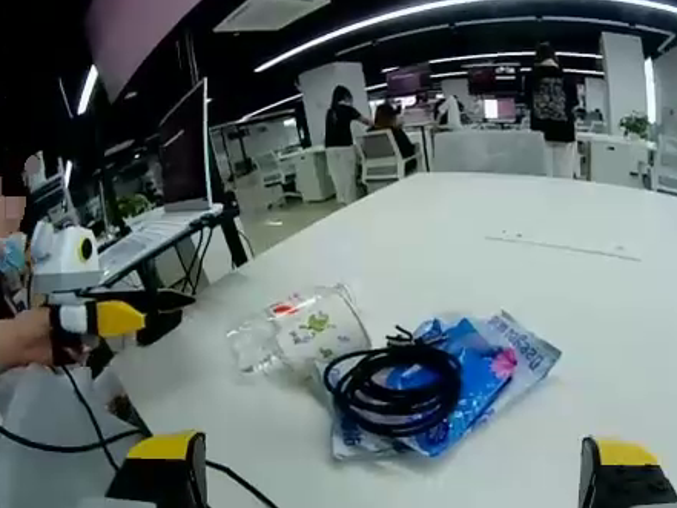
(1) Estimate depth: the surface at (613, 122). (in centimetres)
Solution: Around 321.5 centimetres.
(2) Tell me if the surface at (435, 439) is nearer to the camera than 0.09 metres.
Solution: no
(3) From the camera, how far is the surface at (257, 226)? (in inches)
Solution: That's 165.8 inches.
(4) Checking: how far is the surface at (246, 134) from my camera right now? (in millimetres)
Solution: The depth is 5281 millimetres.
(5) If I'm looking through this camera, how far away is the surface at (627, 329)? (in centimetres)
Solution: It's 24.5 centimetres away.
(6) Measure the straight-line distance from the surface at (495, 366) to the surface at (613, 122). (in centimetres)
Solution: I'd say 528.9 centimetres.
